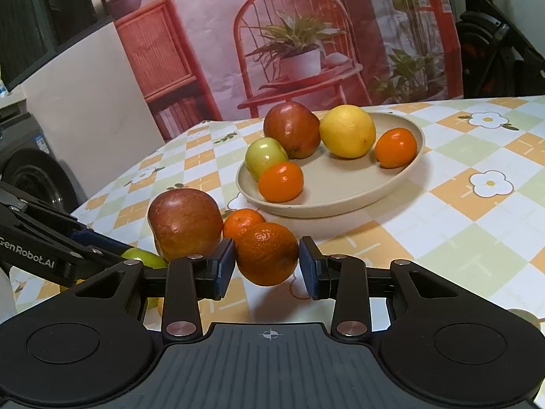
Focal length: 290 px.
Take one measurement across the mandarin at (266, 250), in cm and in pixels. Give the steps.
Real size ≈ 3.4 cm
Opposite edges: (261, 222), (274, 285)
Apparent size = √((274 − 261)² + (285 − 222)²) = 64 px
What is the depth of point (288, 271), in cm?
14.3
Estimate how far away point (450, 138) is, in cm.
27.6
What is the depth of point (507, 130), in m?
0.243
